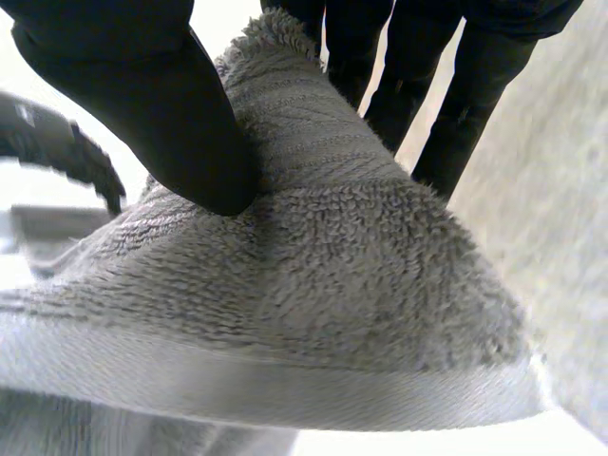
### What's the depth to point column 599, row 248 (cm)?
55.4 centimetres

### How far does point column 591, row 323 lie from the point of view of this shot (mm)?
563 millimetres

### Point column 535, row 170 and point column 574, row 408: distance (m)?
0.382 metres

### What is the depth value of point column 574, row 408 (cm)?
58.1 centimetres

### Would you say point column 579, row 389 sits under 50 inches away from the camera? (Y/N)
Y

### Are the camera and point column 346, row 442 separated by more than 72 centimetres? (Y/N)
N

